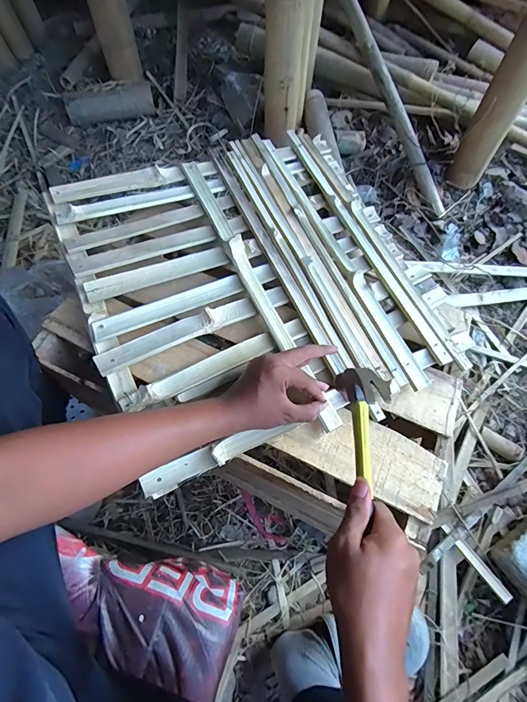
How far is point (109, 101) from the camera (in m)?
1.111
